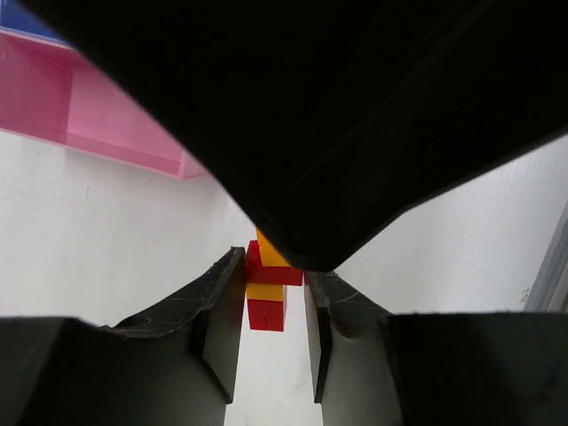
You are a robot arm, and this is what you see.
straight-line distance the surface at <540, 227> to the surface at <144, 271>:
365mm
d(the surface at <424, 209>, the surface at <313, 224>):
258mm
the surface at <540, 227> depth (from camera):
287mm
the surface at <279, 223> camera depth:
65mm
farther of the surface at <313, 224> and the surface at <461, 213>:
the surface at <461, 213>
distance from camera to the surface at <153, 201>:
336mm
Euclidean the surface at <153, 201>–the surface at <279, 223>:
301mm
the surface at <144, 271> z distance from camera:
350mm
